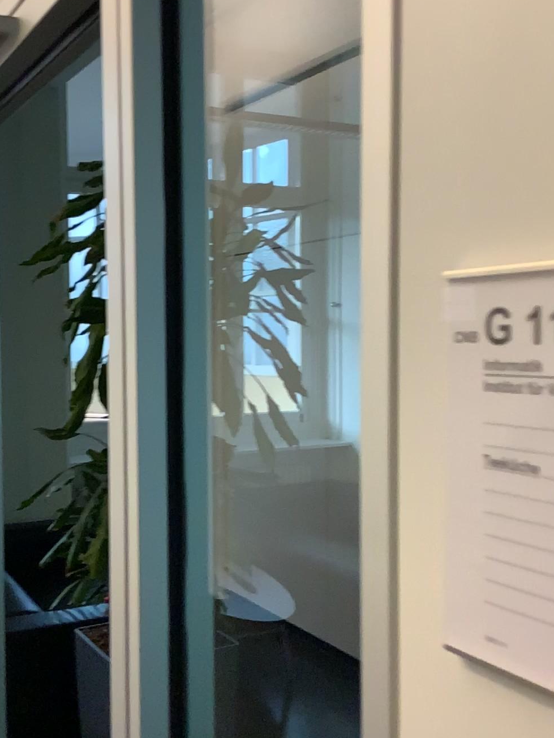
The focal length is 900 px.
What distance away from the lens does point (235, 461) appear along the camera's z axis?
2560 mm

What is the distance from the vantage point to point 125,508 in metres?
0.96

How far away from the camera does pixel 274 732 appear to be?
370cm

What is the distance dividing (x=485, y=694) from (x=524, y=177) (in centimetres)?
28

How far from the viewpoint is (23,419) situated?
15.8ft

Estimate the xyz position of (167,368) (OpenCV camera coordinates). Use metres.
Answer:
(-0.12, 0.00, 0.96)

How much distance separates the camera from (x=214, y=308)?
273cm

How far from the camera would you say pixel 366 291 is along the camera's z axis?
55 cm

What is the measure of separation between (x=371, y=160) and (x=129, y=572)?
578 mm

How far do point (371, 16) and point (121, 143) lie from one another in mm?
464

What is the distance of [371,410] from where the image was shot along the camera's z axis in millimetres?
553

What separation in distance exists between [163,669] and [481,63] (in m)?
0.74

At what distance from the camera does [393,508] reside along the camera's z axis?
1.82 feet

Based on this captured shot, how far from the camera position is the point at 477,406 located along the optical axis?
49cm

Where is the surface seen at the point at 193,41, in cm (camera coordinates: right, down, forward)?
(-9, -35, 95)

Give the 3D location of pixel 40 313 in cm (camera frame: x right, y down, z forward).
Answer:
(-128, -30, 483)

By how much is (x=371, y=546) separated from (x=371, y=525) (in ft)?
0.05

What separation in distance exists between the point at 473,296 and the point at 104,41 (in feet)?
2.23
